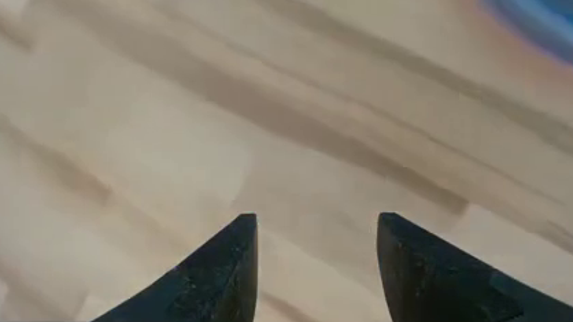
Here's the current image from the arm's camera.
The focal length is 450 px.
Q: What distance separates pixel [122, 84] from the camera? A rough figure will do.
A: 378 millimeters.
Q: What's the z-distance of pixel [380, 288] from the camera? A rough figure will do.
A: 324 millimeters.
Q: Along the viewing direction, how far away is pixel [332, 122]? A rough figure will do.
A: 331 millimeters.
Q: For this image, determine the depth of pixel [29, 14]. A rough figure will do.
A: 404 millimeters.
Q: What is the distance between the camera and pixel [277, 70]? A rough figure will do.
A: 342 millimeters.
